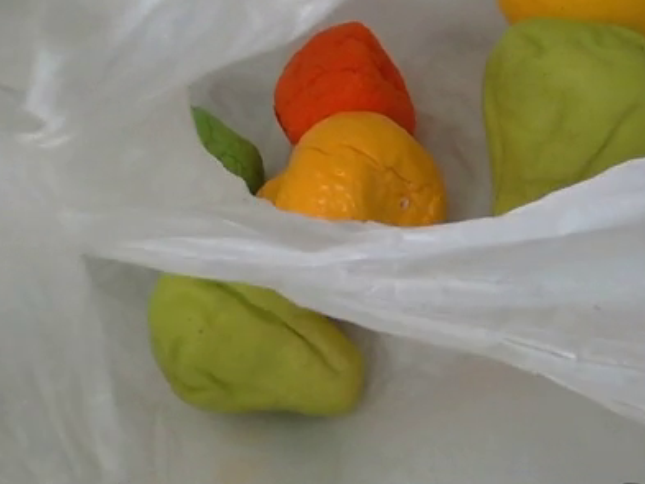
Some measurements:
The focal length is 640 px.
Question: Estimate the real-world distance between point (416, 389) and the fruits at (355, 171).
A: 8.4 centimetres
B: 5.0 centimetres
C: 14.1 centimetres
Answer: A: 8.4 centimetres

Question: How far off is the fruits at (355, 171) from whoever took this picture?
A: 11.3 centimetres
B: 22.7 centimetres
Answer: B: 22.7 centimetres

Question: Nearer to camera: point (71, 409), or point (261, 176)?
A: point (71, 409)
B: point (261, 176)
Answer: A: point (71, 409)

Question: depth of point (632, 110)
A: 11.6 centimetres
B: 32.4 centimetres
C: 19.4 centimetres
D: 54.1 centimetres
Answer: C: 19.4 centimetres

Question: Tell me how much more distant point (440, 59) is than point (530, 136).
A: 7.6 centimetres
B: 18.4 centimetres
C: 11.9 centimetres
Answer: C: 11.9 centimetres

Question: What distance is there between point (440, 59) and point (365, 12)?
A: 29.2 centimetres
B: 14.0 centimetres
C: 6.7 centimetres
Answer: C: 6.7 centimetres

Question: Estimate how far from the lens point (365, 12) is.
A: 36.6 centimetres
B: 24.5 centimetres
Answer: A: 36.6 centimetres

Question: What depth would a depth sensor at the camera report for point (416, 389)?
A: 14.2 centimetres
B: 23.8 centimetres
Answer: B: 23.8 centimetres

